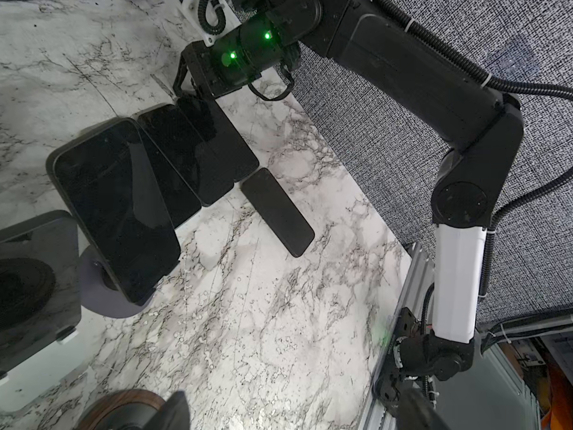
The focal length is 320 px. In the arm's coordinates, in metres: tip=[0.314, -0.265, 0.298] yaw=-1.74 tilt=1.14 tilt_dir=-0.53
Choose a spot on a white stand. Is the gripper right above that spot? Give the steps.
White stand: at (36, 377)
Where the gripper would land: (99, 428)
Gap right in the picture ≈ -0.058 m
Gap up in the picture ≈ 0.035 m
Picture right, in the arm's axes = (cos(yaw), sin(yaw)) = (cos(-1.74), sin(-1.74)) = (-0.168, -0.986)
Picture up, in the arm's axes = (-sin(yaw), cos(yaw)) = (0.986, -0.168)
Move = gap right × picture right + gap up × picture up = -0.058 × (-0.168, -0.986) + 0.035 × (0.986, -0.168) = (0.044, 0.051) m
Target = tip + move = (0.314, -0.265) + (0.044, 0.051) = (0.358, -0.214) m
Length of the move = √(0.044² + 0.051²) = 0.067 m
Lined up (within 0.02 m)? 0.067 ≥ 0.02, so no
